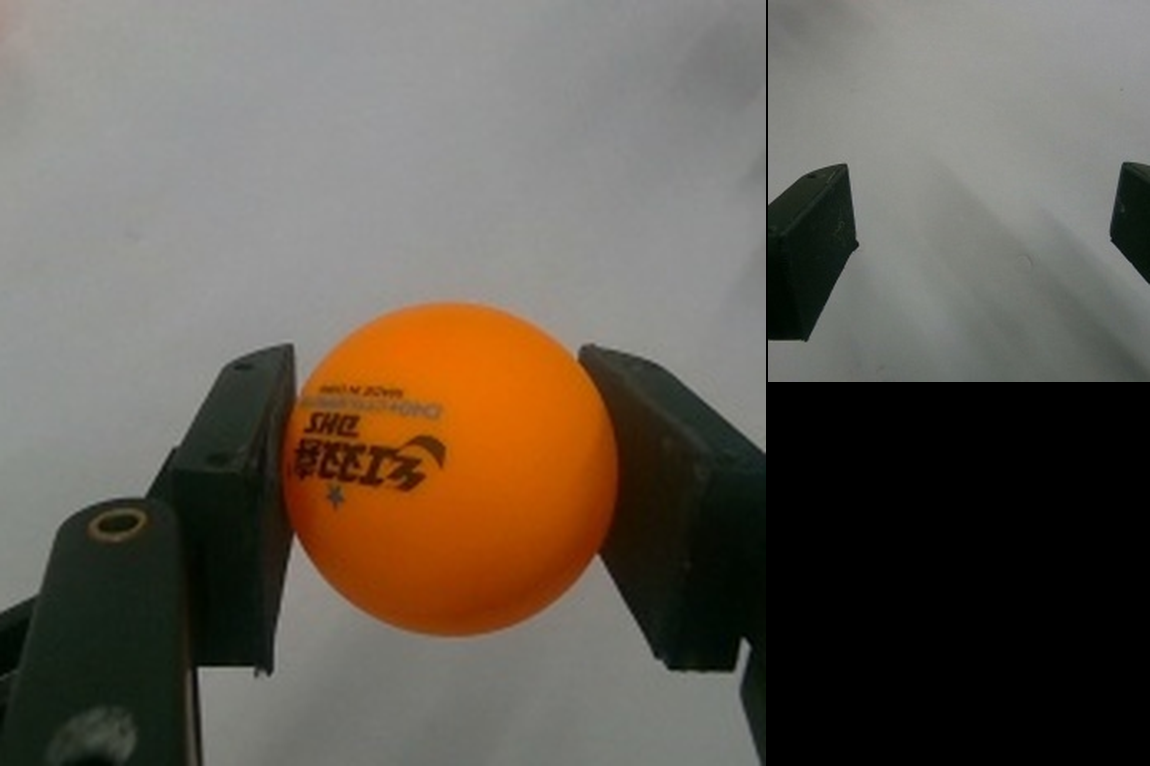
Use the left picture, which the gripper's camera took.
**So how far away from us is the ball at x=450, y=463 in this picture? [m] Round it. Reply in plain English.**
The ball at x=450, y=463 is at a depth of 0.08 m.

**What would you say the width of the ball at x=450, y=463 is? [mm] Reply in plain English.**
The real width of the ball at x=450, y=463 is roughly 41 mm.

